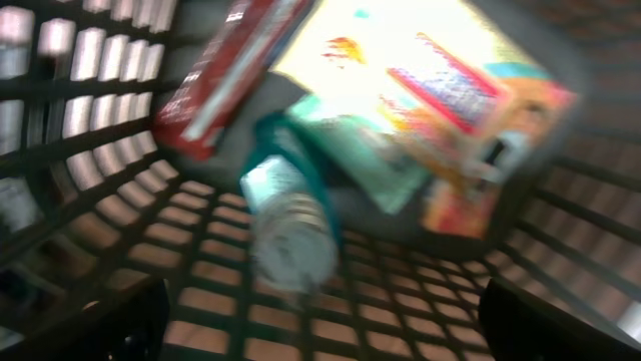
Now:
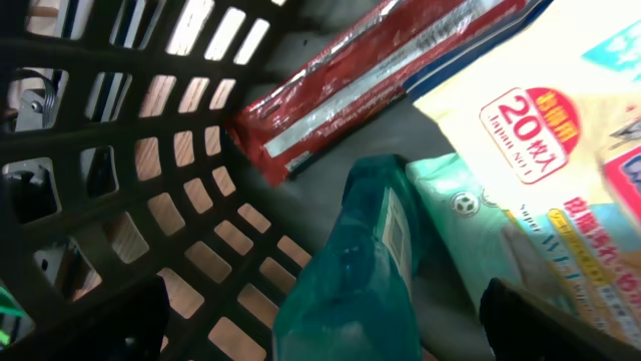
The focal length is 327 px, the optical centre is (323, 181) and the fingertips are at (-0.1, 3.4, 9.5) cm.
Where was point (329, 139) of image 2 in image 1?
[231, 113]
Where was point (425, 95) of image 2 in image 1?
[281, 62]
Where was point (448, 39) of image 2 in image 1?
[279, 25]
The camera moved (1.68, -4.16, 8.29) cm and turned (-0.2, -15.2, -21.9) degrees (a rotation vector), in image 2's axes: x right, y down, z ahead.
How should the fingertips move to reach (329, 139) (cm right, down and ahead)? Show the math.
Same point in image 1: (231, 113)
Lens distortion: small
Corrected for the turn = (231, 113) rotated by (0.2, 15.2, 21.9) degrees = (349, 101)
Disparity in y = 101 - 139 = -38 px
Pixels from centre = 101 - 181 = -80 px
Depth = (focal length × move down - pixels from centre × move ahead) / disparity = (327 × (-4.16) - (-80) × 8.29) / (-38) = (-1360.32 - (-663.2)) / (-38) = -697.12 / (-38) = 18.3 cm
Right of the camera = (x - centre x) × depth / focal length = (329 - 323) × 18.3 / 327 = 0.3 cm
Down from the camera = (y - centre y) × depth / focal length = (139 - 181) × 18.3 / 327 = -2.4 cm
From the fingertips = (right, down, depth) - fingertips = (0.3, -2.4, 18.3) - (-0.1, 3.4, 9.5) = (0.4, -5.8, 8.8) cm
Would the fingertips close on that exact spot? no
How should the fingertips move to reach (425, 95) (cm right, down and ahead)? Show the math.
Same point in image 1: (281, 62)
Lens distortion: small
Corrected for the turn = (281, 62) rotated by (0.2, 15.2, 21.9) degrees = (415, 68)
Disparity in y = 68 - 95 = -27 px
Pixels from centre = 68 - 181 = -113 px
Depth = (focal length × move down - pixels from centre × move ahead) / disparity = (327 × (-4.16) - (-113) × 8.29) / (-27) = (-1360.32 - (-936.77)) / (-27) = -423.55 / (-27) = 15.7 cm
Right of the camera = (x - centre x) × depth / focal length = (425 - 323) × 15.7 / 327 = 4.9 cm
Down from the camera = (y - centre y) × depth / focal length = (95 - 181) × 15.7 / 327 = -4.1 cm
From the fingertips = (right, down, depth) - fingertips = (4.9, -4.1, 15.7) - (-0.1, 3.4, 9.5) = (5.0, -7.5, 6.2) cm
Would the fingertips close on that exact spot? no
